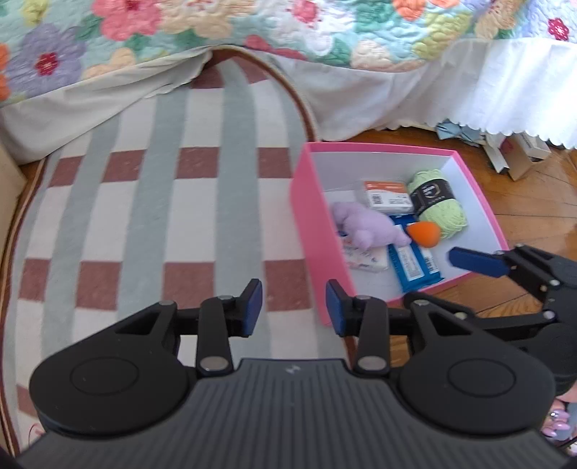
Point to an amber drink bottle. I'd need a view that shows the amber drink bottle, and this one doesn't.
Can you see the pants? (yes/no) No
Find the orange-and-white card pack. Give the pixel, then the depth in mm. (x=387, y=193), 404 mm
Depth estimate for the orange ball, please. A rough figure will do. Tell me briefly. The depth is 365 mm.
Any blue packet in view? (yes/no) Yes
